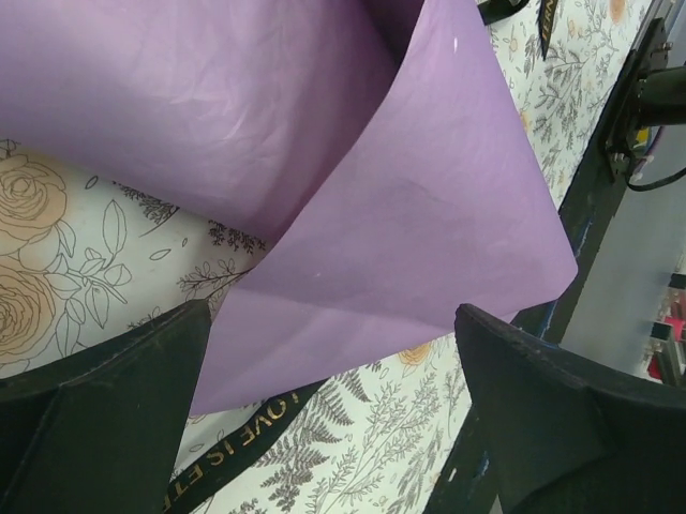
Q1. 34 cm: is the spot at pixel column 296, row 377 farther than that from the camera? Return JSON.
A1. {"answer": false}

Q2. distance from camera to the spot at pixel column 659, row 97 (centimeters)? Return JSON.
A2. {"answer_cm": 45.1}

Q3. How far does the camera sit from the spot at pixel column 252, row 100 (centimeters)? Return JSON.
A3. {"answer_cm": 13.3}

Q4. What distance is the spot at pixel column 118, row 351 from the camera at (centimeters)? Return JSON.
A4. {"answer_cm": 9.5}

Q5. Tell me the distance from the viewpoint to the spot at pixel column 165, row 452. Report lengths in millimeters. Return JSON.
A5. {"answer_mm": 113}

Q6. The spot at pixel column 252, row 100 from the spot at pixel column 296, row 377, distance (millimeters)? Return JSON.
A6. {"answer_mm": 124}

